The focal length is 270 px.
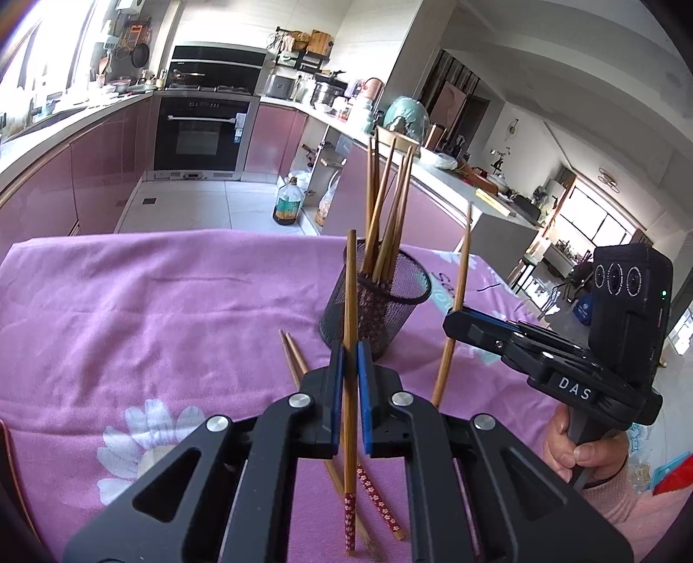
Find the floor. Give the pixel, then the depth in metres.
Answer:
(249, 209), 1.813 metres

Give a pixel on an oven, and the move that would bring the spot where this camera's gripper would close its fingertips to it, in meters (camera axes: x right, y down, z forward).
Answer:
(199, 134), offset (-1.177, -1.184, 1.520)

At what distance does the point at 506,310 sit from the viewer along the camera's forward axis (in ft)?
1.497

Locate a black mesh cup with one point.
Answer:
(376, 303)

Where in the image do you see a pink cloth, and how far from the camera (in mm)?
(152,303), 216 mm

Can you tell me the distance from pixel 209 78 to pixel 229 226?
4.755 feet

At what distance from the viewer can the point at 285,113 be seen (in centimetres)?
185.7

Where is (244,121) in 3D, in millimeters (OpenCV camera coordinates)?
(-832, -1266, 1755)

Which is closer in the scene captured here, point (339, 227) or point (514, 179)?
point (339, 227)

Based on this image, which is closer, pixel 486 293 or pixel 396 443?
pixel 396 443

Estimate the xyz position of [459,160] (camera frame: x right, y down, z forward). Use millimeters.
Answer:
(1198, -1273, 2485)

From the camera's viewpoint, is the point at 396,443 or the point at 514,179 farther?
the point at 514,179

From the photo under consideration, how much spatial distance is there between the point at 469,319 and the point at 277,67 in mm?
2786

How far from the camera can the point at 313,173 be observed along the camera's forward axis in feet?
5.556

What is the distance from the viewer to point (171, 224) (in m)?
1.388

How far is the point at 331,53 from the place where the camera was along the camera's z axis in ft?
6.375

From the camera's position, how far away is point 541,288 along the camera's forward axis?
3351mm

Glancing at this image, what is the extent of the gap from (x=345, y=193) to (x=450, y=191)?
682mm

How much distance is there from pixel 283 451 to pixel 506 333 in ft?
0.460

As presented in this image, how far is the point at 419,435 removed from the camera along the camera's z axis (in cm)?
6.2

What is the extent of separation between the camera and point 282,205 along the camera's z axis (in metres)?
1.715
